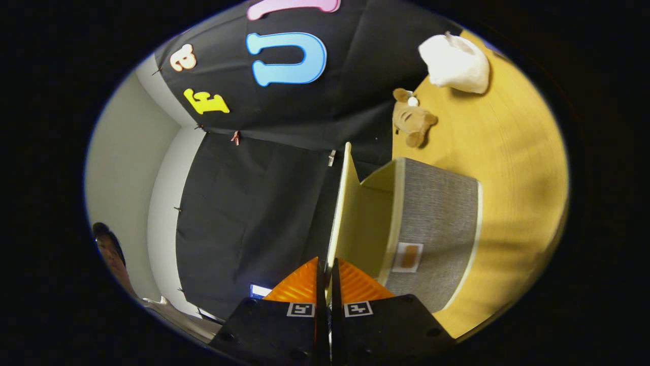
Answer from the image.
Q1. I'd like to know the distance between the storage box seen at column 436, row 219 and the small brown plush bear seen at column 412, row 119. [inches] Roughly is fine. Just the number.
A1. 13

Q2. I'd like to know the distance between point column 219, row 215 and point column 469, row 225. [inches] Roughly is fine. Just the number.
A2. 49

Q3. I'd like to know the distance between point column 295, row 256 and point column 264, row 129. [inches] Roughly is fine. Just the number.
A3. 38

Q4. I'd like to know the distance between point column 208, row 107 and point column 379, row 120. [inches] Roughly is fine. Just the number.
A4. 43

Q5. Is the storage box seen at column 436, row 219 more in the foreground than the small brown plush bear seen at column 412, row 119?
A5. yep

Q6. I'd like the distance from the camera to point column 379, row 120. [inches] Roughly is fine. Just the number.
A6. 29

